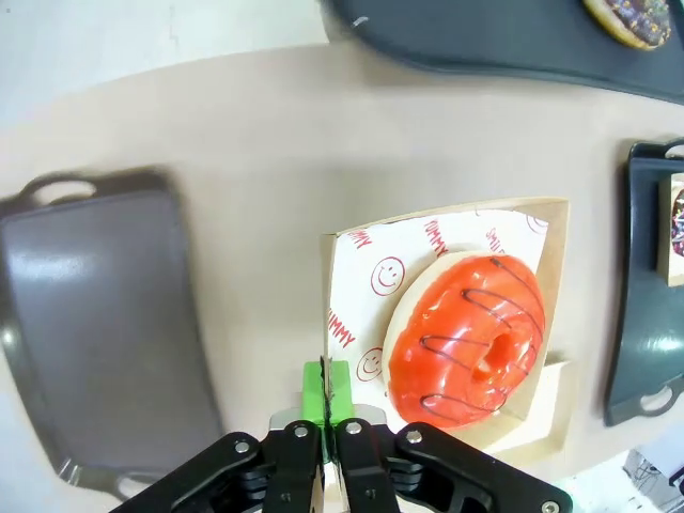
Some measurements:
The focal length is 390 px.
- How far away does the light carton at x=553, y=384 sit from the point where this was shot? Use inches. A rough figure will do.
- approx. 17 in
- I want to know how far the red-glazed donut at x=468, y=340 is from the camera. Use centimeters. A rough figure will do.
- approx. 15 cm
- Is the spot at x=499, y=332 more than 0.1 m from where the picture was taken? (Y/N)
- Y
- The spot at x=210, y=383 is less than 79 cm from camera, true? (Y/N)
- Y
